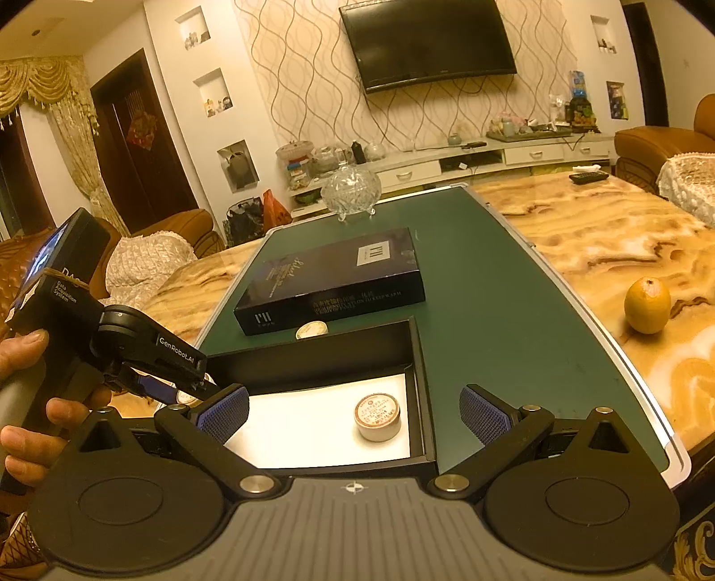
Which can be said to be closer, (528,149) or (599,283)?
(599,283)

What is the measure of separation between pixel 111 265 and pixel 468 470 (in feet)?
6.108

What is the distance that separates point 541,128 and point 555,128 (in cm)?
12.2

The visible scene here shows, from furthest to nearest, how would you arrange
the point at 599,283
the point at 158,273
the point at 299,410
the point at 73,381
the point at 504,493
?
1. the point at 158,273
2. the point at 599,283
3. the point at 299,410
4. the point at 73,381
5. the point at 504,493

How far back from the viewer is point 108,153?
2018 millimetres

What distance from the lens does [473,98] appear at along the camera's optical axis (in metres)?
1.902

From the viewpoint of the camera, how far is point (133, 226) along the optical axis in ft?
7.524

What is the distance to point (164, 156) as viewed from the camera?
214.4cm

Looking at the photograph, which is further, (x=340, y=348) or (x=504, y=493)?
(x=340, y=348)

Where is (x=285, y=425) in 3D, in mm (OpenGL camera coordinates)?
(-70, -119, -317)

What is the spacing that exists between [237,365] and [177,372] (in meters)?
0.162

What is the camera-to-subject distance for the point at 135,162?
2161 millimetres

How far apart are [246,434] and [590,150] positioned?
254.0 cm

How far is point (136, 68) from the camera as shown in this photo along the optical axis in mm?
1713

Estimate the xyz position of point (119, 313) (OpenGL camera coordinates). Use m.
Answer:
(-0.136, -0.004, -0.157)

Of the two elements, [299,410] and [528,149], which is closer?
[299,410]

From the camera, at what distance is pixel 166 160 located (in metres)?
2.158

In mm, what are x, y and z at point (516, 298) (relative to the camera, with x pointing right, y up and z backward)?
(202, 11, -384)

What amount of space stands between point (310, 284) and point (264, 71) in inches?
85.72

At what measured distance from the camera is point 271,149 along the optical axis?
208.4 centimetres

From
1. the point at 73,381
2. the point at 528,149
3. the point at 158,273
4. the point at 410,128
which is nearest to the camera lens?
the point at 73,381

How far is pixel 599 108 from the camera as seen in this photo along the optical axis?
1747mm

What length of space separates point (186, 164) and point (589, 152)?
9.749 feet
